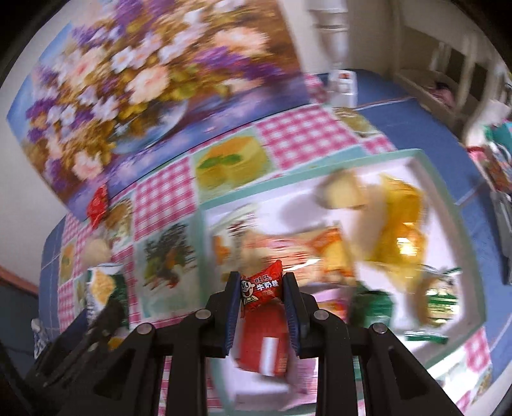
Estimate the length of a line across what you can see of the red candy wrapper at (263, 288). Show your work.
True size ≈ 1.9 cm
Edges: (257, 273), (268, 301)
Size in pixels = √((268 - 257)² + (301 - 273)²) = 30 px
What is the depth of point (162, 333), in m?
0.068
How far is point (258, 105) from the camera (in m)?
0.287
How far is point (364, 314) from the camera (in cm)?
12.2
